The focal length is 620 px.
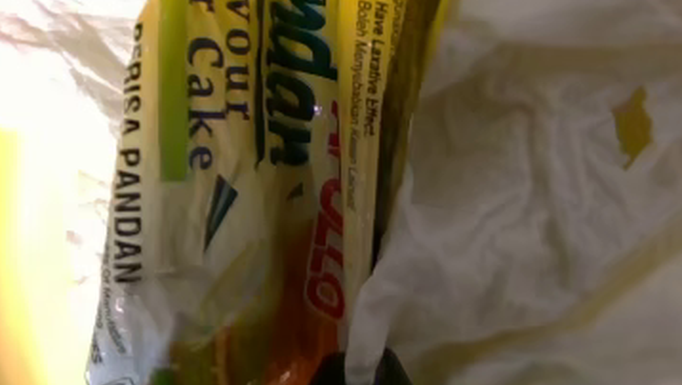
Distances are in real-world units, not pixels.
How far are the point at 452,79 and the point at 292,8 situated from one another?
0.029 metres

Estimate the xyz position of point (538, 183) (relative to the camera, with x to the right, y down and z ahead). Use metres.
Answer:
(0.032, -0.001, 0.101)

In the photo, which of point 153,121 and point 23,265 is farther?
point 23,265

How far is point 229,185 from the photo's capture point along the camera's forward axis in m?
0.091

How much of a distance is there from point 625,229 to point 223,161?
6.5 centimetres

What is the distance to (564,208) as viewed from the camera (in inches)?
3.97

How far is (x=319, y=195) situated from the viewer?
0.096m

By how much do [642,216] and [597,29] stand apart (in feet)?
0.102

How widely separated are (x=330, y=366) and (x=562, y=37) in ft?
0.207

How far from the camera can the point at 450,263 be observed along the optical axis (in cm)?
10.1

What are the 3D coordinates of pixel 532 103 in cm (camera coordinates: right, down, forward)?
(3.1, -1.5, 10.1)

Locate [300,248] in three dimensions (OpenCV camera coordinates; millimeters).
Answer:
(-6, 9, 97)

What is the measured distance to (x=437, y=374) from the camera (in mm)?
102

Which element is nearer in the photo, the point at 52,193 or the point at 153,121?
the point at 153,121

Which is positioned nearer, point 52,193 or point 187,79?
point 187,79

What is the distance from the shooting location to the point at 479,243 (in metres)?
0.101

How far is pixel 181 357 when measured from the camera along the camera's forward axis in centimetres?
8.9

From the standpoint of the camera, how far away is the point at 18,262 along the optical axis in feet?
0.359

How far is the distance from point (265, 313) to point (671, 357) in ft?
0.214

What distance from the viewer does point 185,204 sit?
0.089 m
